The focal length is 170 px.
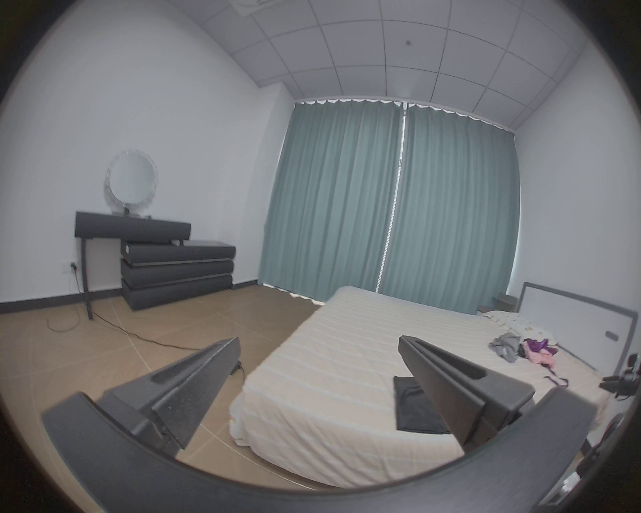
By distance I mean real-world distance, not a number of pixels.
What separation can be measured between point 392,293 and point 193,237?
2267mm

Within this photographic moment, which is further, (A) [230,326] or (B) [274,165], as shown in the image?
(B) [274,165]

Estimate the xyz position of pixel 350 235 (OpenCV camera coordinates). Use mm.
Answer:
(362, -252, 2022)

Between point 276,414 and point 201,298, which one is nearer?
point 276,414

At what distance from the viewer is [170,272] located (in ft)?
4.00

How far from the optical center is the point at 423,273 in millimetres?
1773

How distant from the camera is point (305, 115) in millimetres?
2138

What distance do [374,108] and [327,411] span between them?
9.521 ft

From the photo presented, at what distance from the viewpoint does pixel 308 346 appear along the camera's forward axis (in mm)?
596

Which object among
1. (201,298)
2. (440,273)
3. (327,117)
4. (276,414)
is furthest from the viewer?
(327,117)

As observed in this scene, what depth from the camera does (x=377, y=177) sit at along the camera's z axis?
6.167 feet

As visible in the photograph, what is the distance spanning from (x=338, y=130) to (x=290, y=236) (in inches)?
62.66

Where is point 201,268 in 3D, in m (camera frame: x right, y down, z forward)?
(-1.199, 0.122, 1.552)

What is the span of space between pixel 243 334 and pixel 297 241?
1342 millimetres

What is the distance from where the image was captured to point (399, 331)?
2.794 ft

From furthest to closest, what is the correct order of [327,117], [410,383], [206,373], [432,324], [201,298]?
[327,117]
[201,298]
[432,324]
[410,383]
[206,373]

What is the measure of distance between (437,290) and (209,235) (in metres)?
2.67

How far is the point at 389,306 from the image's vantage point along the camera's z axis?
4.292ft

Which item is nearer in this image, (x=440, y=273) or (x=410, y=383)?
(x=410, y=383)

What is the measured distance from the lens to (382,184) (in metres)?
1.86

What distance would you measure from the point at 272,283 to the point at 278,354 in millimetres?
1954

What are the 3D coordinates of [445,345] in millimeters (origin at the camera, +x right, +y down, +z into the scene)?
(663, 468, 725)

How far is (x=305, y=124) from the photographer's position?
2.14 meters
